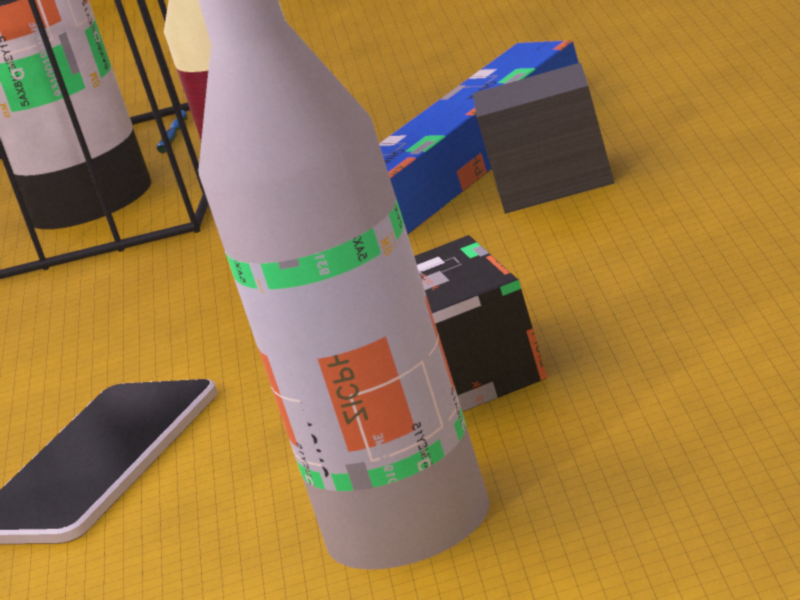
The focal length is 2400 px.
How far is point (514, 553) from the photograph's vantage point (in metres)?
1.021

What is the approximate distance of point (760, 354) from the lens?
1.126 m

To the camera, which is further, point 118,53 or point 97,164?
point 118,53

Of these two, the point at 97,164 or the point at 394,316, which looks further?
the point at 97,164

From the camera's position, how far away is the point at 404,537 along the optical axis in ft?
3.392

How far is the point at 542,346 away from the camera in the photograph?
120.4 cm

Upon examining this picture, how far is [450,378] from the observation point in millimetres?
1043

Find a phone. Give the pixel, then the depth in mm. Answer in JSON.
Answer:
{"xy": [97, 459], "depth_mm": 1213}

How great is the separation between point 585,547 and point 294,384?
0.141 meters

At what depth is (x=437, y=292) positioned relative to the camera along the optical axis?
1159 millimetres

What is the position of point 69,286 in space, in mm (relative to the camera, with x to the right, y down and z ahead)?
(-204, -8, 1482)

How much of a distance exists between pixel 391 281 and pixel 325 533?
127 mm

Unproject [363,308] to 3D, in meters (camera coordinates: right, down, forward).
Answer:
(-0.015, 0.004, 0.995)

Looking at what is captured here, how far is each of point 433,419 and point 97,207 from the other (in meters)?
0.606

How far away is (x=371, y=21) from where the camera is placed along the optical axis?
1826mm

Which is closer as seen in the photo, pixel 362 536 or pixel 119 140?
pixel 362 536

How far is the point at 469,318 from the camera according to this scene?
114.6cm

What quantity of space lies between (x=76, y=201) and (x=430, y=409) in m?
0.609
